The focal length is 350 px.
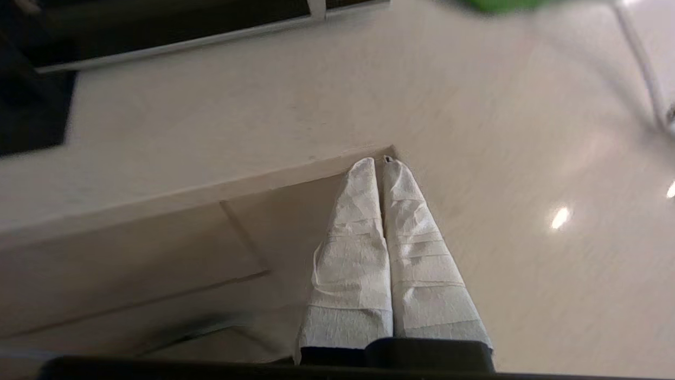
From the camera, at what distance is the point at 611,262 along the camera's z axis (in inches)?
13.58

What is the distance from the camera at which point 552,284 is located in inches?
13.34

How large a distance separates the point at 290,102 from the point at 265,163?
8.7 cm

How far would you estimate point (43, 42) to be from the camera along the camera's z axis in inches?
17.29

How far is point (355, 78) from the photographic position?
446 millimetres

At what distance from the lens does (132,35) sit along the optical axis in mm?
457

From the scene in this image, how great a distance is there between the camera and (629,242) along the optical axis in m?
0.35

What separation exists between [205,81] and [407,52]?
267 mm

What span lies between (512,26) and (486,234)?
0.991 feet

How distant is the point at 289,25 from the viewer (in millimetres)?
492

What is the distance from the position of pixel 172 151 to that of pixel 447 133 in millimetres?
323

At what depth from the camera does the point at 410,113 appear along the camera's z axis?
422 mm

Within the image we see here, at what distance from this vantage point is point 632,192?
1.229 feet

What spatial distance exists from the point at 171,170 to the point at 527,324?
40.4cm

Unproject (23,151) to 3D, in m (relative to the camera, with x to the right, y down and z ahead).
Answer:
(-0.370, -0.046, 0.418)

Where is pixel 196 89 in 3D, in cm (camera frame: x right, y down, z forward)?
(-17.9, -12.9, 45.2)

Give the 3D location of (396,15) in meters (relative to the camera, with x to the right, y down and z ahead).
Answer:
(0.084, -0.245, 0.491)

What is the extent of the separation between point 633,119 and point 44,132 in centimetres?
70.8
